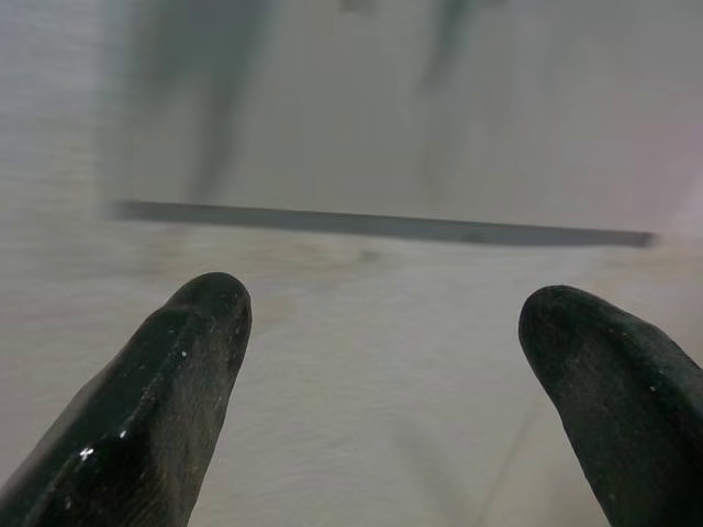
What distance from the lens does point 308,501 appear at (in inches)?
9.64

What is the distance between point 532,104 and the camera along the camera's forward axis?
170 mm

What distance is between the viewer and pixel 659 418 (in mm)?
61

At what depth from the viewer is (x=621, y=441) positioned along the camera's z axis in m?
0.069

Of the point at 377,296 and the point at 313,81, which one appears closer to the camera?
the point at 313,81

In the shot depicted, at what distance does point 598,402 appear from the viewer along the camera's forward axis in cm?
7.5

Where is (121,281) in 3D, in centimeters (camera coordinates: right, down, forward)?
(-7.9, 0.6, 14.9)

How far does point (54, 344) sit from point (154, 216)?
0.191 feet

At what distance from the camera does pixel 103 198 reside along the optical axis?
134 millimetres

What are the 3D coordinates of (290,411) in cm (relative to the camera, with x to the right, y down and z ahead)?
(-3.1, 6.9, 20.7)

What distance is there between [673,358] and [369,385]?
0.542ft

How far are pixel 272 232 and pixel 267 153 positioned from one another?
0.029 meters

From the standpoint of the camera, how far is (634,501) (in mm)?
66

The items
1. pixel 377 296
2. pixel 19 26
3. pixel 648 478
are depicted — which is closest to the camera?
pixel 648 478

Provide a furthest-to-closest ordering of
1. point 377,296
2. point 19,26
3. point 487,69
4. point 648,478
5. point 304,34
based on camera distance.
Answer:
point 377,296
point 487,69
point 304,34
point 19,26
point 648,478

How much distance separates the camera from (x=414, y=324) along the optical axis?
8.30 inches

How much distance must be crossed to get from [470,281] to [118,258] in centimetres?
14.8

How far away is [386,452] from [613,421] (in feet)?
0.656

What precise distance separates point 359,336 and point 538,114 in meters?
0.118

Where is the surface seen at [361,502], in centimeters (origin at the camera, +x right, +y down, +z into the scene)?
(0.3, 14.4, 26.5)

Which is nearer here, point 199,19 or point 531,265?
point 199,19

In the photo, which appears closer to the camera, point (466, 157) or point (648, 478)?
point (648, 478)

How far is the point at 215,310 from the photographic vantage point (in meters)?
0.082
